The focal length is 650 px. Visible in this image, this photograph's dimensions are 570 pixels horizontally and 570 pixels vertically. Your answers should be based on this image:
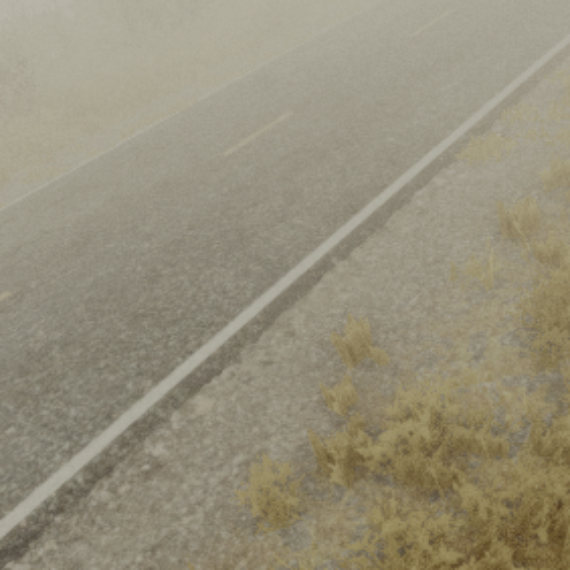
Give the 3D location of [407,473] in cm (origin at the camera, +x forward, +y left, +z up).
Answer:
(465, -92, -142)

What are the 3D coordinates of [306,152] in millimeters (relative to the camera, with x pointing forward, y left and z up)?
(10537, -404, 2010)

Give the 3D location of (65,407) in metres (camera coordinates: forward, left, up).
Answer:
(6.68, 2.11, -1.24)

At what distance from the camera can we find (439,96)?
11.1 m

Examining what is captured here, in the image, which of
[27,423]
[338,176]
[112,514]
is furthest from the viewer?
[338,176]

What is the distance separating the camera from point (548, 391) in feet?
16.7

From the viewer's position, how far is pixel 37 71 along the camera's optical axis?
23.0 m

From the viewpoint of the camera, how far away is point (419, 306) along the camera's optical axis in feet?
21.8

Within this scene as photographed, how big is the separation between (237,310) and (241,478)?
7.80 ft

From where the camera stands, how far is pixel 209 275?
8.10 metres

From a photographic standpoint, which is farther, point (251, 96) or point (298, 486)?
point (251, 96)

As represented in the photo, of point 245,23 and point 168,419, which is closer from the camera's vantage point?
point 168,419

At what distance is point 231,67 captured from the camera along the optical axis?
17.9m

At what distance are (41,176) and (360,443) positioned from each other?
11128 millimetres

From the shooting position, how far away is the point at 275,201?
30.7 feet

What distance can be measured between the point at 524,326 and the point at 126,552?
397 centimetres

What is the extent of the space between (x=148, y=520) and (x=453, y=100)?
840 cm

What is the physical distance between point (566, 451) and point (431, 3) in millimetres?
14810

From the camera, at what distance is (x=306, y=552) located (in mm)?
4507

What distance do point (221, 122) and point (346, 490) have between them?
956cm

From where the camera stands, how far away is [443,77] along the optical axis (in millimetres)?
11825

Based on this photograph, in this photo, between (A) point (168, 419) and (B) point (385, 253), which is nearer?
(A) point (168, 419)

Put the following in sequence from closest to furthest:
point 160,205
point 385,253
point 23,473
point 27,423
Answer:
point 23,473, point 27,423, point 385,253, point 160,205
